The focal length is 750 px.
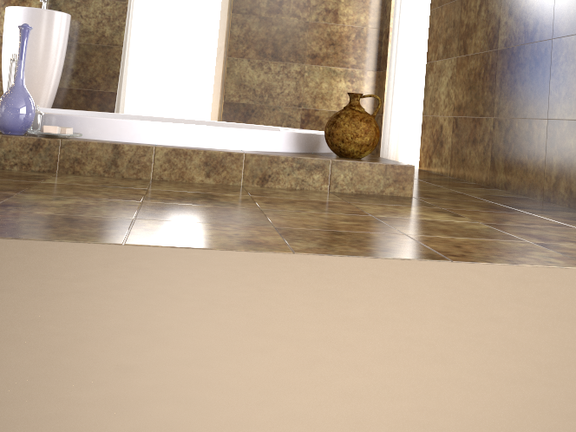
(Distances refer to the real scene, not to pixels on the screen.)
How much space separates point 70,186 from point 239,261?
1.15 meters

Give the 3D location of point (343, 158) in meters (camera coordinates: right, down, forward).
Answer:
(0.22, -0.23, 3.05)

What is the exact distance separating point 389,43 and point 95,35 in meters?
2.32

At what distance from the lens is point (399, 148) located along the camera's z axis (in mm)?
5308

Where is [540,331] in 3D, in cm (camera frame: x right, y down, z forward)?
(35, 16, 110)

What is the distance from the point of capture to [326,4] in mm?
5969

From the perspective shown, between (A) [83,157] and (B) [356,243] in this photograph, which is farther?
(A) [83,157]

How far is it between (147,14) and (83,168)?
10.8 feet

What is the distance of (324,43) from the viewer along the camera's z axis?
6.01m

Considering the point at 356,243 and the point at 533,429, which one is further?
the point at 356,243

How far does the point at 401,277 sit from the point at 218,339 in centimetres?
54

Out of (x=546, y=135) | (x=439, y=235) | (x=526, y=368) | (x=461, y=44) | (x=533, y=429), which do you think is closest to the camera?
(x=533, y=429)

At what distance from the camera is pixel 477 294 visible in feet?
4.29

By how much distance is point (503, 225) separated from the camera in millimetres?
2267

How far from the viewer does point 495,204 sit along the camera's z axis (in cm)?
294

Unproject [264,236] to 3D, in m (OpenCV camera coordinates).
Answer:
(-0.05, 0.04, 1.72)

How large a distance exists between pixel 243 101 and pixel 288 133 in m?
2.90

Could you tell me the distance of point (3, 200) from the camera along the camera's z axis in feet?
6.44

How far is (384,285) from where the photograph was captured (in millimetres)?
1317

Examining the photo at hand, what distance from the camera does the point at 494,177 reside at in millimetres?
3808

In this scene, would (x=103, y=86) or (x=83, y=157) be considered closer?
(x=83, y=157)

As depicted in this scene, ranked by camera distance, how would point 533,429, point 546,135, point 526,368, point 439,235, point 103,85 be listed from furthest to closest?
point 103,85 → point 546,135 → point 439,235 → point 526,368 → point 533,429

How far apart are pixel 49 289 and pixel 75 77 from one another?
498 centimetres
